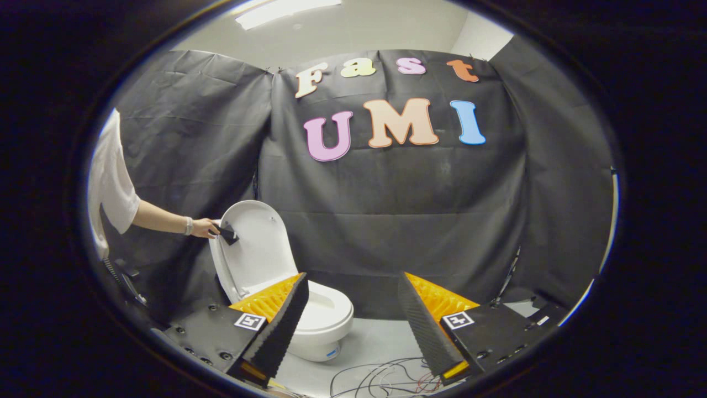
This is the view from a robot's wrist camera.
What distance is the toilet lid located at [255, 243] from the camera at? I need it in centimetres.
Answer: 64.7 centimetres.
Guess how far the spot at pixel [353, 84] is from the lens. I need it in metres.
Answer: 0.810 metres.
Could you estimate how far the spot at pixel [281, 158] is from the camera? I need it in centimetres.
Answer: 97.9 centimetres.
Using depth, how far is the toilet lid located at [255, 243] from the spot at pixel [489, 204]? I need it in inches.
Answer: 43.7 inches.
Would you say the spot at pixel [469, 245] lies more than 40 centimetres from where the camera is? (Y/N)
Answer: Y.
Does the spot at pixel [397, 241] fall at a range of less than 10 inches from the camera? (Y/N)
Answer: N.
